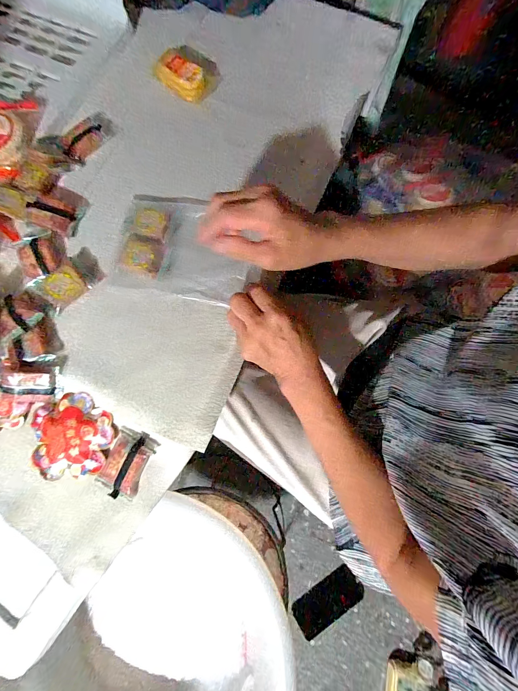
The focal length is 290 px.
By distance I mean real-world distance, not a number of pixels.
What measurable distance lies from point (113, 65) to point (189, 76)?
126mm

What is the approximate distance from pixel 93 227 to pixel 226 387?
27.3cm

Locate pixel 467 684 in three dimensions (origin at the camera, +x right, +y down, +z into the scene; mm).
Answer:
(133, 216, 183)

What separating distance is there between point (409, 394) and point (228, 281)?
25.0 centimetres

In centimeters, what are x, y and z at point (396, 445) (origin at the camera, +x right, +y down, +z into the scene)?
(14.1, 10.3, 29.3)

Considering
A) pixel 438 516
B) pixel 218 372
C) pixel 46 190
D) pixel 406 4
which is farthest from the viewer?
pixel 406 4

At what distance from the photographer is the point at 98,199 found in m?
0.385

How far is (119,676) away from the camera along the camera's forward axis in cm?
42.8

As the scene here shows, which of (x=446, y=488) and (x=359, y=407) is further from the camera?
(x=359, y=407)

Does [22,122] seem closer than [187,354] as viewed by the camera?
No

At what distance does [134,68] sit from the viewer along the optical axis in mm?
419

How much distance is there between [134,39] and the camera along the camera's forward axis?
0.434m

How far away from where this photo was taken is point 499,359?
24.6cm

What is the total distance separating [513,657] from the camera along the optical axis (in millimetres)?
147

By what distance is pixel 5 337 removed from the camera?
1.068ft

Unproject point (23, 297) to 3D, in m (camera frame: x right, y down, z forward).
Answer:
(-0.290, -0.059, 0.353)

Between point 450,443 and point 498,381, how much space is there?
0.071 metres

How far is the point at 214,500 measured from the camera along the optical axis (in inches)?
18.76

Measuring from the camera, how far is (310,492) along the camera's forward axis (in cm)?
38.3

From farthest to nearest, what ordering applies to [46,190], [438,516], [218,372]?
[46,190]
[218,372]
[438,516]

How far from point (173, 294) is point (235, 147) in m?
0.236

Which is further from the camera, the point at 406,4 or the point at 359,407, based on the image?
the point at 406,4

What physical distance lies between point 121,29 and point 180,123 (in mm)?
181
